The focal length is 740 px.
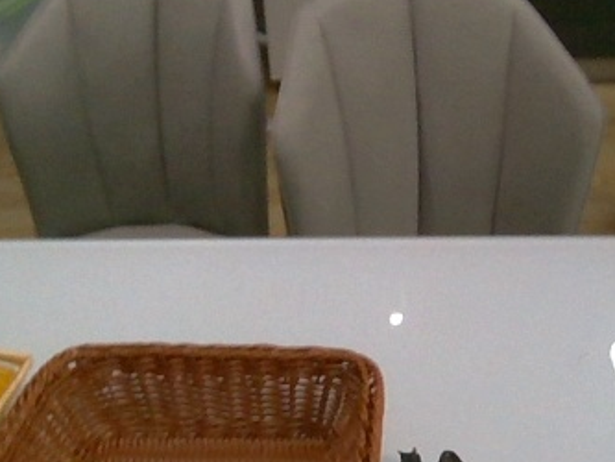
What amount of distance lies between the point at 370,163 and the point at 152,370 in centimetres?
59.5

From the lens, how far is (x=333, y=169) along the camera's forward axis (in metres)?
1.035

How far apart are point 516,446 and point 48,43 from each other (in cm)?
102.9

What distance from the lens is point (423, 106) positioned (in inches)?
41.19

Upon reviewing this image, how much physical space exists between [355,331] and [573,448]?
8.78 inches

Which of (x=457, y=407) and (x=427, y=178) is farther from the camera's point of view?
(x=427, y=178)

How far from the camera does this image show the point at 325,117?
3.337 feet

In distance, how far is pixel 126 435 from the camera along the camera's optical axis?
21.21 inches

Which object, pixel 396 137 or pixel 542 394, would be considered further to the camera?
pixel 396 137

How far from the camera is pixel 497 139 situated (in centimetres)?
104.7

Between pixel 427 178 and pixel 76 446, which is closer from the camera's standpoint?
pixel 76 446

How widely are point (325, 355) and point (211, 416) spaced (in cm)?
9.8

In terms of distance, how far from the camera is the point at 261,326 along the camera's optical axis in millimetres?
680

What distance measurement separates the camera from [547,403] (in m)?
0.569

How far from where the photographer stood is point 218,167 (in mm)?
1255

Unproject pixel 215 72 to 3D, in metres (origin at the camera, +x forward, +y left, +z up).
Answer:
(1.197, 0.141, 0.244)

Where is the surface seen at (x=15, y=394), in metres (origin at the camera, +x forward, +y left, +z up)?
(0.532, 0.207, -0.117)

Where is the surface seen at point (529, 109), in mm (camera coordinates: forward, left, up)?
(1020, -308, 167)

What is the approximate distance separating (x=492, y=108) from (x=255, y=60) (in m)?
0.374

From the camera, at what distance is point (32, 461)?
19.13 inches

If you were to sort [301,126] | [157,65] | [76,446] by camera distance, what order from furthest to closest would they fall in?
[157,65], [301,126], [76,446]

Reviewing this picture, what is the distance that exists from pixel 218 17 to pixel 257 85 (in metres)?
0.116

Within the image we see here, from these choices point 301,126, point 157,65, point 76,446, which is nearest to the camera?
point 76,446
